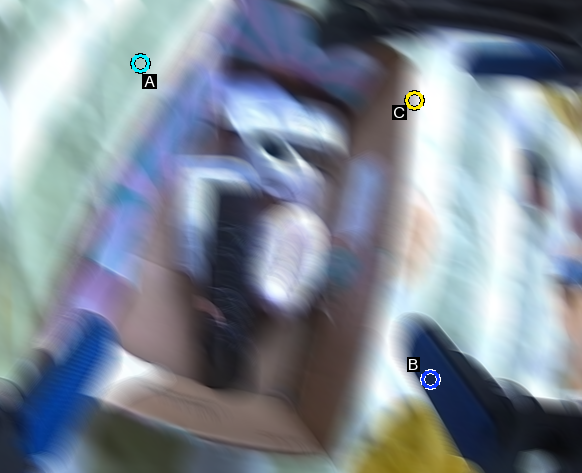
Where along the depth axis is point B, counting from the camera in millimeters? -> 92
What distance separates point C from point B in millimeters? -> 378
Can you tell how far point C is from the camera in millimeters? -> 386
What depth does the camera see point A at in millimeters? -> 285
